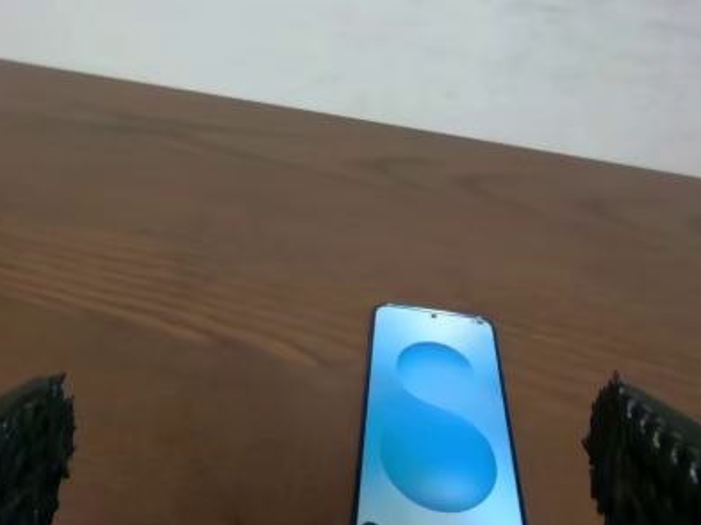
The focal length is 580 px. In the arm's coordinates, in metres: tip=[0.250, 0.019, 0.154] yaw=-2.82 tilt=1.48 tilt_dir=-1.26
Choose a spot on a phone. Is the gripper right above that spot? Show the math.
Phone: pixel (436, 474)
Going straight down, the gripper lands: below the picture
Offset right in the picture ~ 0.065 m
Offset up in the picture ~ 0.098 m
Picture right, in the arm's axes = (cos(yaw), sin(yaw)) = (cos(-2.82), sin(-2.82)) = (-0.949, -0.316)
Picture up, in the arm's axes = (-sin(yaw), cos(yaw)) = (0.316, -0.949)
Move = offset right * picture right + offset up * picture up = 0.065 * (-0.949, -0.316) + 0.098 * (0.316, -0.949) = (-0.031, -0.114) m
Target = tip + move = (0.250, 0.019) + (-0.031, -0.114) = (0.219, -0.095) m
Length of the move = sqrt((-0.031)**2 + (-0.114)**2) = 0.118 m
Lined up (within 0.02 m)? 0.118 >= 0.02, so no
